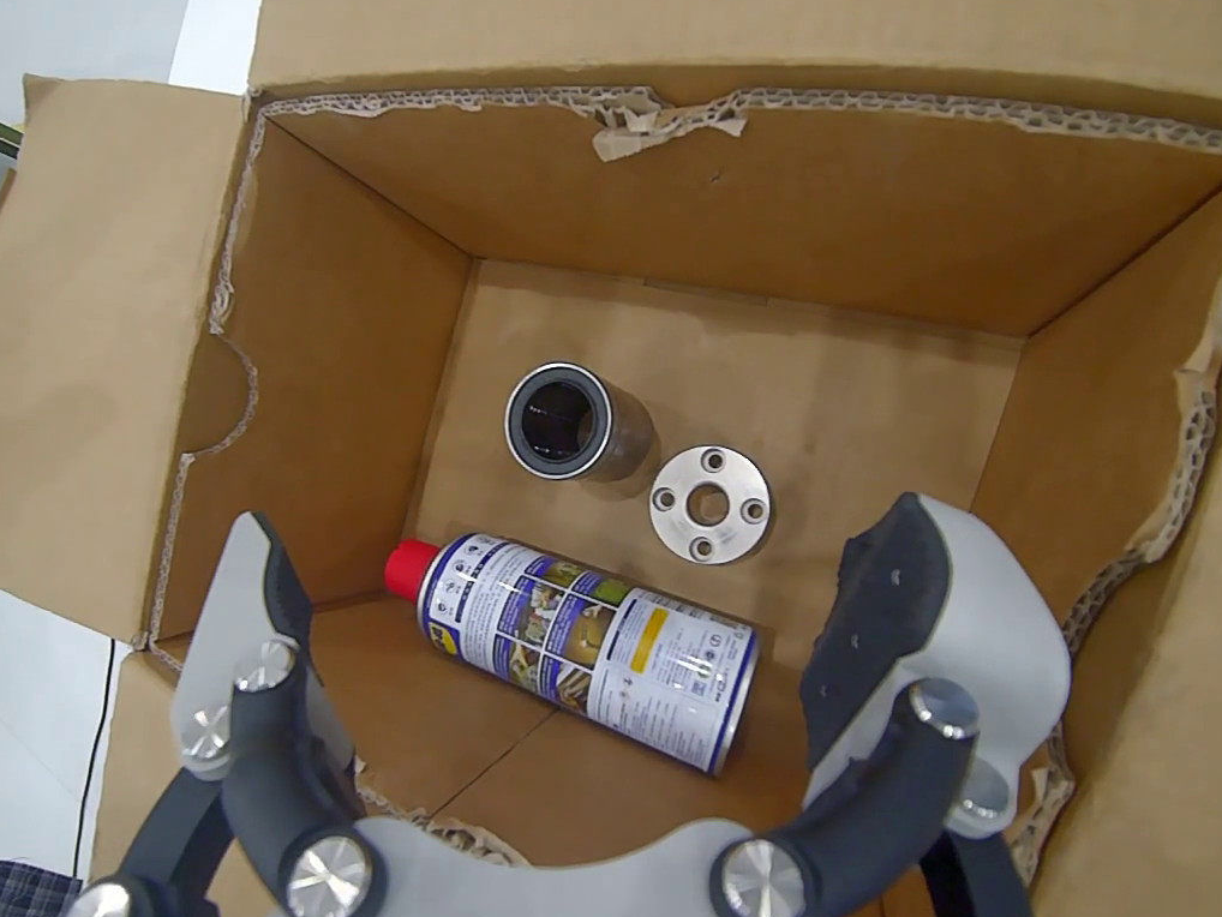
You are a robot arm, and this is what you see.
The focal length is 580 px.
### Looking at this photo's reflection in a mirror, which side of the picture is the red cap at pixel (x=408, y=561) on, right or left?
right

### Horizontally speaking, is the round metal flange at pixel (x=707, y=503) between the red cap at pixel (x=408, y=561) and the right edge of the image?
yes

